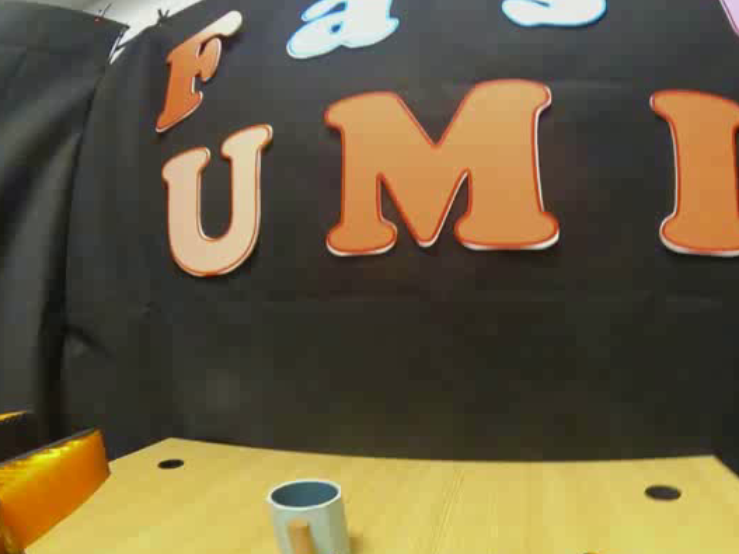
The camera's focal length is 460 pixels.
Q1. The table @ (537, 512) and the surface at (246, 483): distance? (in millimetres) Just the number.
A1. 423

Q2. I need the actual distance from the surface at (476, 202) to the surface at (550, 199), not the on-screen one. (in millimetres) Just the number.
A2. 109

Q3. Depth check: is the table @ (537, 512) in front of the surface at (476, 202) from the camera's point of view? (yes/no)
A3. yes

Q4. distance camera the surface at (246, 483)
(in millimetres) Just the number.
A4. 587

